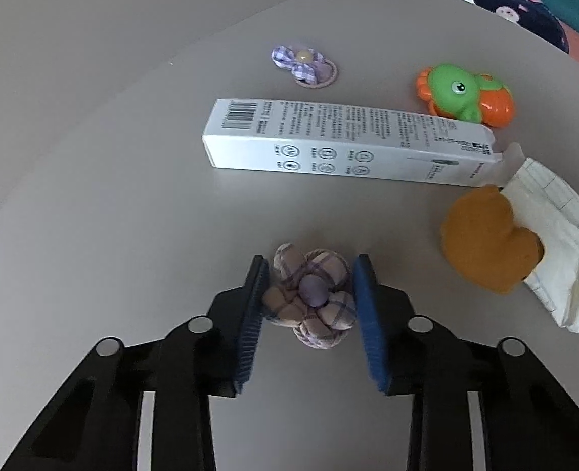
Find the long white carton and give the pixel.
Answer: <345, 139>
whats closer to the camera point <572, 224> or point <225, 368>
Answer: point <225, 368>
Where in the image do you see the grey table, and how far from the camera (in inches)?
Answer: <159, 203>, 6.0 inches
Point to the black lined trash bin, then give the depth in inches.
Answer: black lined trash bin not found
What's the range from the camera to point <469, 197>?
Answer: 4.2 inches
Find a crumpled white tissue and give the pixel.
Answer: <562, 249>
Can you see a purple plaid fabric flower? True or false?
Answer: true
